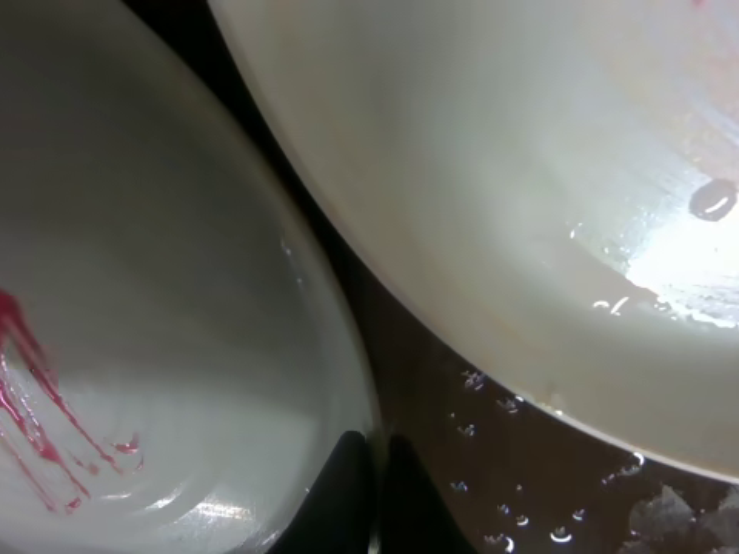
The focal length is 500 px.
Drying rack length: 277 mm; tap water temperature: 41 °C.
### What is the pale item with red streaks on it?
It is a white dish, such as a plate or bowl.

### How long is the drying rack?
277 mm

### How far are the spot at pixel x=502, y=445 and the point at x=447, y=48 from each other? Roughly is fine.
approx. 8 centimetres

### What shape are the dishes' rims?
Round and curved

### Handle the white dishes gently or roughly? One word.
Gently

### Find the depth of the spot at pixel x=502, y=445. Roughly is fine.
approx. 11 centimetres

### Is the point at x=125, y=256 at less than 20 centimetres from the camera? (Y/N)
Y

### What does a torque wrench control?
How tightly a fastener is turned

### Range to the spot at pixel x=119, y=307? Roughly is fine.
approx. 11 centimetres

